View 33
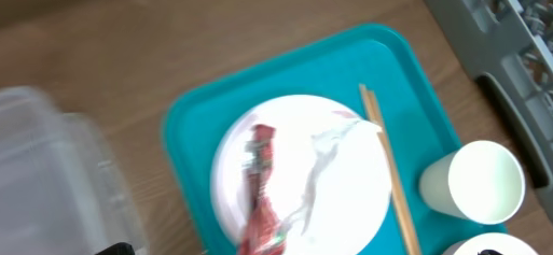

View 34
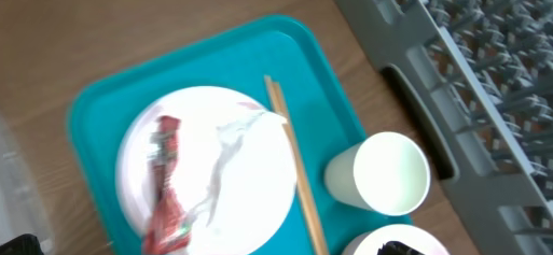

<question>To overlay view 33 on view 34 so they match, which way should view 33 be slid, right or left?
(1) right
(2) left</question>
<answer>(2)</answer>
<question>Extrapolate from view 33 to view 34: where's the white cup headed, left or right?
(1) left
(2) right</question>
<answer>(1)</answer>
